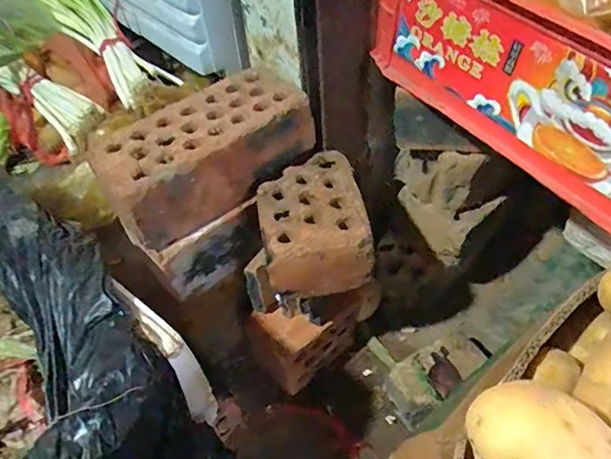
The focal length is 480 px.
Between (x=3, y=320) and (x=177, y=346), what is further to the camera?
(x=3, y=320)

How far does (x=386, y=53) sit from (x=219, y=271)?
1.015 ft

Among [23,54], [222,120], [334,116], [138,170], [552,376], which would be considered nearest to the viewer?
[552,376]

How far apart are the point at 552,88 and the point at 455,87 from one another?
99mm

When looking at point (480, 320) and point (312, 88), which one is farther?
point (480, 320)

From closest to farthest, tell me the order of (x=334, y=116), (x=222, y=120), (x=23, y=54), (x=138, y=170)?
(x=138, y=170), (x=222, y=120), (x=334, y=116), (x=23, y=54)

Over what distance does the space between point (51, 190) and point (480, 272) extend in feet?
2.030

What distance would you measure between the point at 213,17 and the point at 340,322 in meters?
0.461

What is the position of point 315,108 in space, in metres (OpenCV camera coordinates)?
(0.011, -0.137, 0.543)

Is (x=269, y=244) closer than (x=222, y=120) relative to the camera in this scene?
Yes

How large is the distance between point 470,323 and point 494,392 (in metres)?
0.439

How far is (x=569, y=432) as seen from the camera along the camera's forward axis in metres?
0.262

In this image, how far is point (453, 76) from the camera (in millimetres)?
459

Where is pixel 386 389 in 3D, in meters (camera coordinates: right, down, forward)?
(0.107, 0.211, 0.637)

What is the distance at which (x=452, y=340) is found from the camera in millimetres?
637

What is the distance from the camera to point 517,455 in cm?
26.4

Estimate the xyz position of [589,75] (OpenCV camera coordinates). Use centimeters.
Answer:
(21.2, -11.5, 35.4)

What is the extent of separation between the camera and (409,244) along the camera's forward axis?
0.673 metres

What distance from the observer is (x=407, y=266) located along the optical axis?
2.222ft

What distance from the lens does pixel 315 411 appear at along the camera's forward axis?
0.633 metres

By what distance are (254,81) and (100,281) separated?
0.937ft

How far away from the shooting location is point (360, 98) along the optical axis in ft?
1.906

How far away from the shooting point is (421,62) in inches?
18.82
